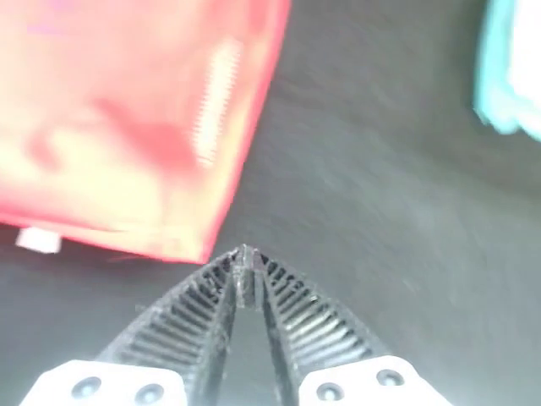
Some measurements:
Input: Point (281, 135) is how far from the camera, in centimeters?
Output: 20.0cm
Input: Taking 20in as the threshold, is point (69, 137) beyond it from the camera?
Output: Nope
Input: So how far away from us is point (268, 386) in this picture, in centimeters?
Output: 19.0cm
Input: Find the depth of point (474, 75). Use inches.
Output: 8.3in
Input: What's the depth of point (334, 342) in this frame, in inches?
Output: 3.3in
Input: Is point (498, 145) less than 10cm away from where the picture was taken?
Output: Nope
